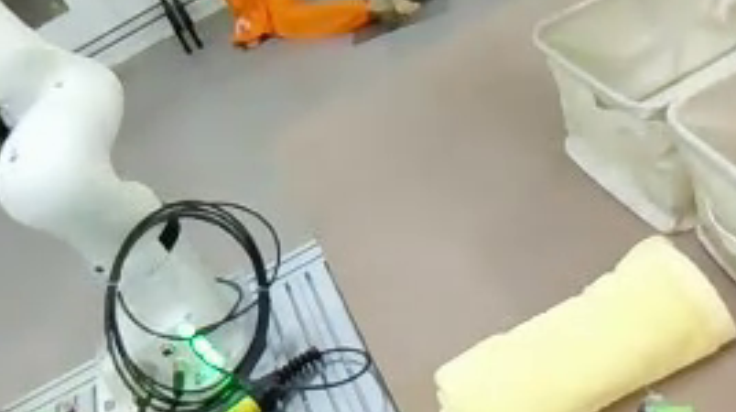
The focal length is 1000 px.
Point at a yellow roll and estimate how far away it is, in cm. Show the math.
Position in the image: (649, 319)
Endpoints: (550, 309), (609, 404)
Size in the image = sqrt((609 - 550)^2 + (404 - 309)^2) = 112 px
Actual size ≈ 8.4 cm
Depth = focal length * actual size / size in the image = 1000 * 8.4 / 112 = 75.0 cm
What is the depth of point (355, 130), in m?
1.242
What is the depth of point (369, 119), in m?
1.241
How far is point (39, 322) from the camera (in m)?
2.905
